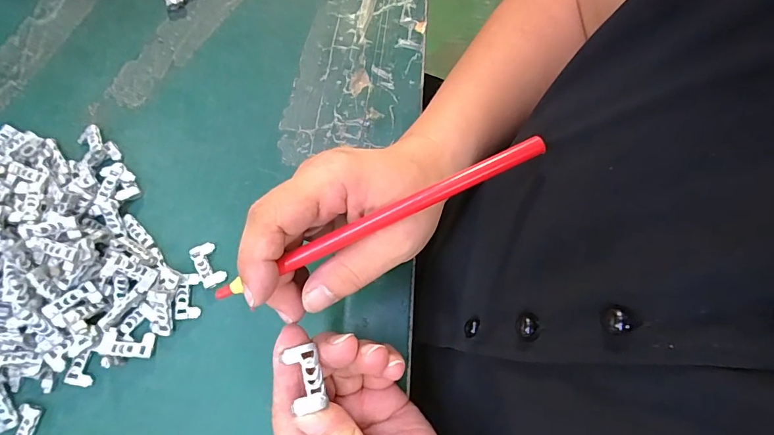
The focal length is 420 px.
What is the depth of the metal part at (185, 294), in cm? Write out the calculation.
Edge pixels: (188, 273), (187, 319)
Real span parallel to the image plane ≈ 3.1 cm
Span in the image = √((188 - 187)² + (319 - 273)²) = 46 px
Depth = focal length × real span / span in the image = 420 × 3.1 / 46 = 28.3 cm
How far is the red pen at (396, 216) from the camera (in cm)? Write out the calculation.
Edge pixels: (214, 297), (544, 141)
Real span parallel to the image plane ≈ 16.9 cm
Span in the image = √((544 - 214)² + (297 - 141)²) = 365 px
Depth = focal length × real span / span in the image = 420 × 16.9 / 365 = 19.4 cm
